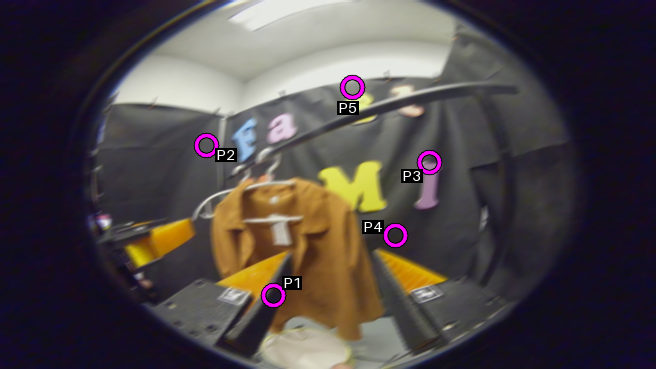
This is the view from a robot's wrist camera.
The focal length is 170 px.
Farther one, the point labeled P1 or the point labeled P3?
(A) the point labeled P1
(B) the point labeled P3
(B)
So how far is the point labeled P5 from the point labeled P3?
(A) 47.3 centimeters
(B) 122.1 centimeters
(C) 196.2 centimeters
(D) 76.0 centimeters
(D)
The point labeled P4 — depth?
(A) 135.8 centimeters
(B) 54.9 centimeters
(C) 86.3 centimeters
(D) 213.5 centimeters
(C)
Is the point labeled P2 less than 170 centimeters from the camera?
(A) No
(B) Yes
(B)
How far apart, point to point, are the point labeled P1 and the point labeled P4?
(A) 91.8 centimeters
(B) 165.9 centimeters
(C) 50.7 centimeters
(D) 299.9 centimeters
(A)
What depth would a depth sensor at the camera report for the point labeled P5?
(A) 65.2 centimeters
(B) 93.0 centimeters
(B)
